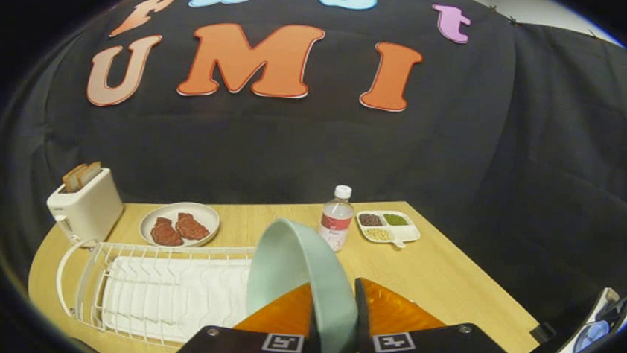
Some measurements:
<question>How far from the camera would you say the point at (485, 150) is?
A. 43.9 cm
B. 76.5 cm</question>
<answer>B</answer>
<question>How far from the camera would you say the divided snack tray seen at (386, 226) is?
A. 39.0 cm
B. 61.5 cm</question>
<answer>B</answer>
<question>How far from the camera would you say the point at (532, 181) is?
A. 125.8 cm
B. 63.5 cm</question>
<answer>B</answer>
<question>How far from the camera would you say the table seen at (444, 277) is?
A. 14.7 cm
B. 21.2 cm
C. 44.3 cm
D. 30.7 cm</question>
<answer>C</answer>
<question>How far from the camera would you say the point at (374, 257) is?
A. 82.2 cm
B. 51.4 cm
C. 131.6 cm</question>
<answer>B</answer>
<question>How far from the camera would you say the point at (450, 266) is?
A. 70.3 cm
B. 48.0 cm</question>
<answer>B</answer>
